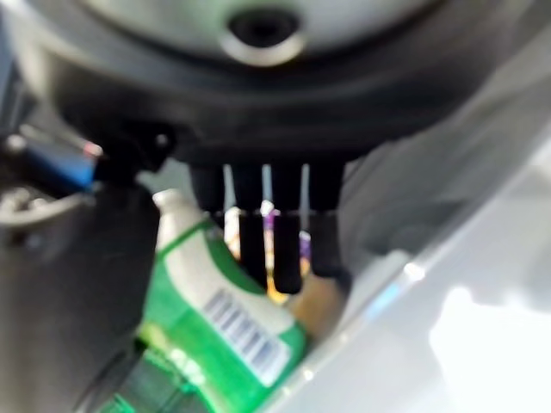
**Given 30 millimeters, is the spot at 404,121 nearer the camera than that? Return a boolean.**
False

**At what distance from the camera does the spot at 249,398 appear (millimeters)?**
The spot at 249,398 sits about 64 millimeters away.

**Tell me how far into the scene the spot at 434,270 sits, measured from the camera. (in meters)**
The depth is 0.060 meters.

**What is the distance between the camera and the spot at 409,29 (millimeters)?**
That's 43 millimeters.

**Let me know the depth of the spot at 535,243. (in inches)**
Looks like 2.0 inches.

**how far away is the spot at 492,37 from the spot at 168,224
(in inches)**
Just about 3.2 inches.

